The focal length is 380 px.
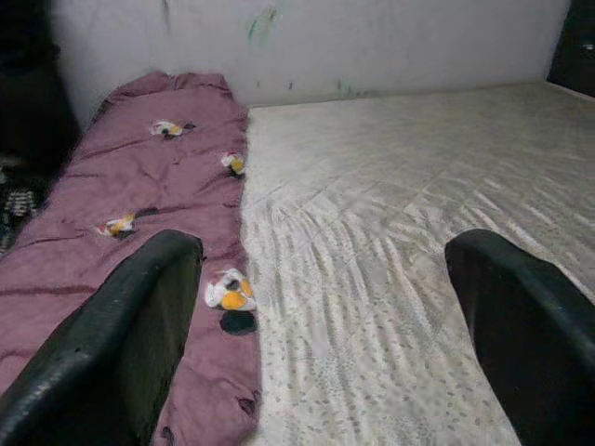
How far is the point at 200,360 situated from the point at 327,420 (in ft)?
0.566

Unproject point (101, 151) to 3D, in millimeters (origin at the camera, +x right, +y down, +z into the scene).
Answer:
(-534, -183, 1025)

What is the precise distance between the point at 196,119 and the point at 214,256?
662 mm

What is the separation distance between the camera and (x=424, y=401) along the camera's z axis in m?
0.451

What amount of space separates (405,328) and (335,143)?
2.171ft

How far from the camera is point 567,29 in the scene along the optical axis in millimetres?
1360

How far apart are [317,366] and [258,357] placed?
79 mm

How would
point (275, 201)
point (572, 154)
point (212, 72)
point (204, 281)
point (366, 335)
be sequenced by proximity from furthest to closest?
point (212, 72) → point (572, 154) → point (275, 201) → point (204, 281) → point (366, 335)

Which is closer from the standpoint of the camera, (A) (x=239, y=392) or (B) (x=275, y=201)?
(A) (x=239, y=392)

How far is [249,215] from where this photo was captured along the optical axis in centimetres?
79.7

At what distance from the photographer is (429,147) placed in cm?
103.5

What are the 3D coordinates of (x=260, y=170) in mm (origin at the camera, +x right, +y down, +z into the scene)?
(-95, -124, 966)

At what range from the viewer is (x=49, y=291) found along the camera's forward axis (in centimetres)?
61.0

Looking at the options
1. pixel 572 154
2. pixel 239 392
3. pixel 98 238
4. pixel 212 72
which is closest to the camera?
pixel 239 392

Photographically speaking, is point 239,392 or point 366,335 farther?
point 366,335

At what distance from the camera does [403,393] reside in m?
0.460

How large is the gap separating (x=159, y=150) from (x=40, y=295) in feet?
1.701

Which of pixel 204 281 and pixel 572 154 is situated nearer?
pixel 204 281

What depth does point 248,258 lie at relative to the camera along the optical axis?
2.235 feet

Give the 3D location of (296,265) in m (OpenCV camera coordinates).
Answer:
(-0.004, 0.080, 0.662)

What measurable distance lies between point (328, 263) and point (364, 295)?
9.4 cm

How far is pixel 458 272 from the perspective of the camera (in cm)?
9.9

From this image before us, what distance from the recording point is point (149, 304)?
68mm
